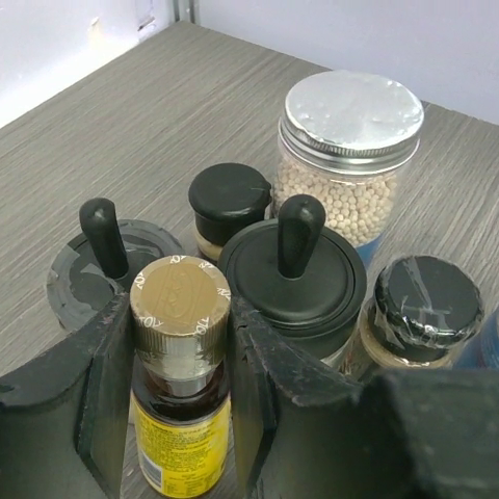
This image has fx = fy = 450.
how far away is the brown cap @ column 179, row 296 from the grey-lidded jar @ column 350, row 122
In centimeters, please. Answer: Looks like 11.1 centimeters.
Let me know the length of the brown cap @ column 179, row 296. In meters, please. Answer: It measures roughly 0.036 meters.
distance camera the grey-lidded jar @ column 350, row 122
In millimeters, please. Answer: Estimated at 182 millimeters.
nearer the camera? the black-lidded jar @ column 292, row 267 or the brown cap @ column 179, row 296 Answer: Should be the brown cap.
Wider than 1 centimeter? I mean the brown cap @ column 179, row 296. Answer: yep
